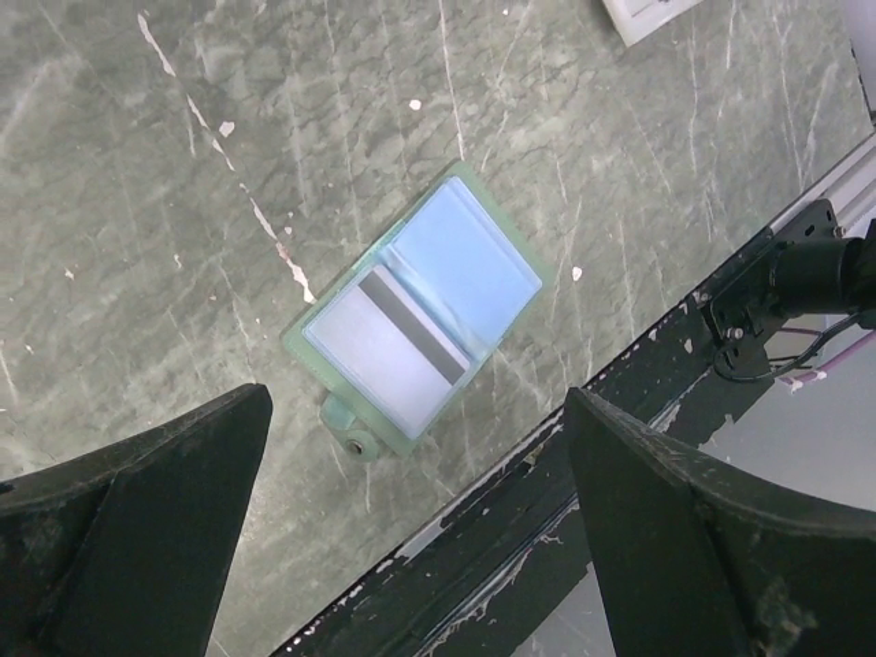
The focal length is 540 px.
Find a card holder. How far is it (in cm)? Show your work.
Location: (472, 267)
Edges: (328, 409), (508, 229)
Apparent size = √((508 - 328)² + (409 - 229)²) = 255 px
Physical size ≈ 16.3 cm
Distance = focal length × physical size / apparent size = 540 × 16.3 / 255 = 34.5 cm
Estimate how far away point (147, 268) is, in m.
0.27
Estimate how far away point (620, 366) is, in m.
0.41
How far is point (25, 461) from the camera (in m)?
0.24
